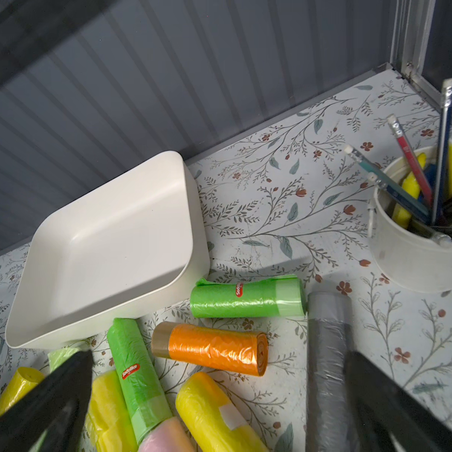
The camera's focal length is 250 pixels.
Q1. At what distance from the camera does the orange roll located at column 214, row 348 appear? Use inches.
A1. roughly 11.7 in

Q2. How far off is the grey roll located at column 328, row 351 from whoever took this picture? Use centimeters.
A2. roughly 25.4 cm

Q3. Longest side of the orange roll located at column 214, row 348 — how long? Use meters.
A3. roughly 0.149 m

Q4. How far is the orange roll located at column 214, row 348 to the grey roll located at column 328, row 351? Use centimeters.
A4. roughly 12.4 cm

